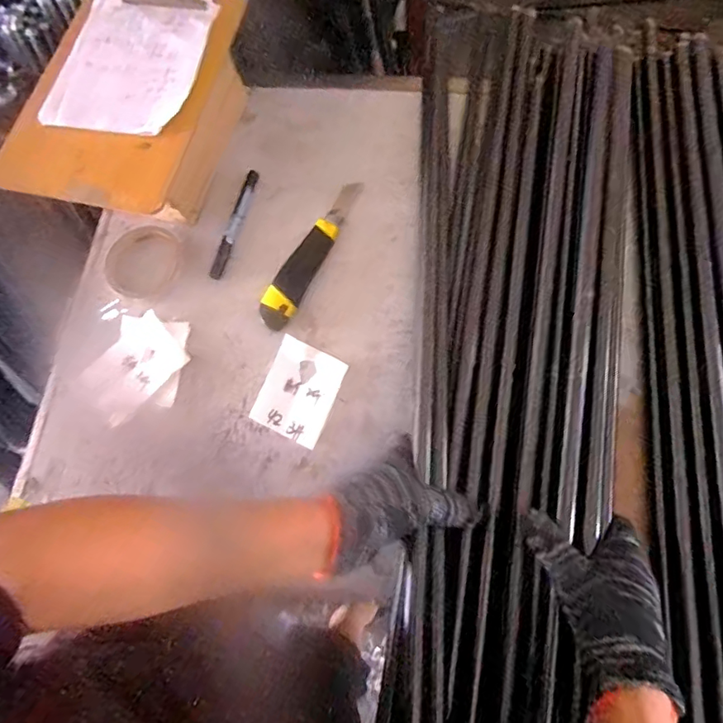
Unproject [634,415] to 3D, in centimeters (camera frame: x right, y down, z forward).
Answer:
(27.3, 5.1, 49.7)

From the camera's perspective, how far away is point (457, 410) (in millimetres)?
464

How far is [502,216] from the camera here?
20.10 inches

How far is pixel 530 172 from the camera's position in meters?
0.518

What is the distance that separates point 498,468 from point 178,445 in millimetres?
320

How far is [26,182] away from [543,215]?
0.525 m

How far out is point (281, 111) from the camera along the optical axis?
58.8 cm

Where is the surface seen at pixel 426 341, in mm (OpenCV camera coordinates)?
(63, -22, 469)

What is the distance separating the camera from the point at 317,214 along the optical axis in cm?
57.5

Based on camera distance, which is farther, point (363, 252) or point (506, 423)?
point (363, 252)

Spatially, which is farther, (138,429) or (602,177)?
(138,429)

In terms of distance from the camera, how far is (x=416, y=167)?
0.566 metres

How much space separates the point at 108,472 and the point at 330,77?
759 millimetres

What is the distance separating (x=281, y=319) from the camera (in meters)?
0.542

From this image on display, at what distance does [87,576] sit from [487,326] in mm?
367

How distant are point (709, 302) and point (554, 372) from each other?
0.593 ft

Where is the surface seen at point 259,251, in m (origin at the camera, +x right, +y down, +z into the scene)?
(-0.119, -0.132, 0.573)

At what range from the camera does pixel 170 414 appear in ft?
1.775

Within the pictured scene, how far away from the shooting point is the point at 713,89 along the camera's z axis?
1.730ft

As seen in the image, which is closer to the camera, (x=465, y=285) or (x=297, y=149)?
(x=465, y=285)

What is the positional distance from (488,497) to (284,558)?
0.592 feet
